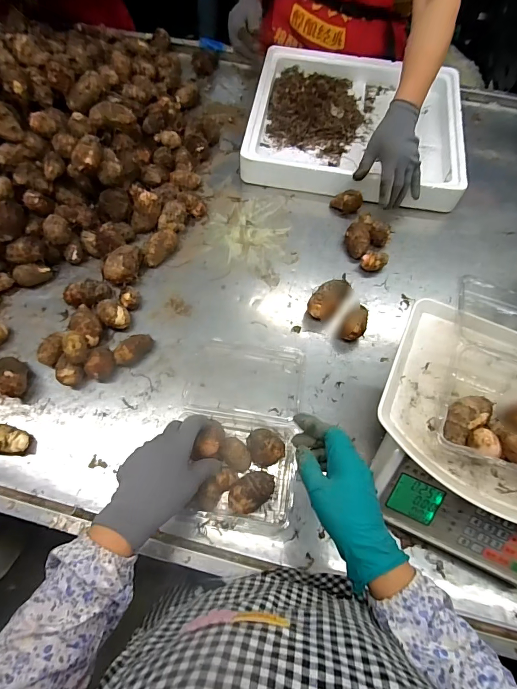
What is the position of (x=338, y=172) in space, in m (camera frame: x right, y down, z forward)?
(0.161, -0.345, 0.734)

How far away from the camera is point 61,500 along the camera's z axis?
503mm

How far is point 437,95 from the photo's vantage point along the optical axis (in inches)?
33.43

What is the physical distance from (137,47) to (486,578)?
49.05 inches

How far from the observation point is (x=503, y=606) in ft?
1.534

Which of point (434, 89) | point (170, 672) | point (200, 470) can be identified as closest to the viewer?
point (170, 672)

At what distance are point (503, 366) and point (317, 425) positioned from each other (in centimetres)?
27.3

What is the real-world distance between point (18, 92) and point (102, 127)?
0.430 feet

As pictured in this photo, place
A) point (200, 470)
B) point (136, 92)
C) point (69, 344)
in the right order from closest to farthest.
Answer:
point (200, 470) → point (69, 344) → point (136, 92)

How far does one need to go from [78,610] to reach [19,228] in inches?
23.01

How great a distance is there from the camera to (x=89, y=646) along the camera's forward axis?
12.72 inches

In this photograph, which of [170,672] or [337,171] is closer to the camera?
[170,672]

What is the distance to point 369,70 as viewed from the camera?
2.902 ft

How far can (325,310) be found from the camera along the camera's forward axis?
0.616 metres

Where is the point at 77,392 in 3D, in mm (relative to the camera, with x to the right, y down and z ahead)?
(-286, 76, 578)

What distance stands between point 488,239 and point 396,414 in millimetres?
503

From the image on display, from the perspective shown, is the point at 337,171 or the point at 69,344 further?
the point at 337,171

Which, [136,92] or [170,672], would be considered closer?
[170,672]

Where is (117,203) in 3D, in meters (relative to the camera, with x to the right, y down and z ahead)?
(-0.247, -0.248, 0.642)

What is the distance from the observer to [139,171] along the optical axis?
2.270ft

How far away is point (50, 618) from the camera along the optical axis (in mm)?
306

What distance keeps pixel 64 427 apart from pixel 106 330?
16.4 cm

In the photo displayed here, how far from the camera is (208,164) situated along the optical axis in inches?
31.45
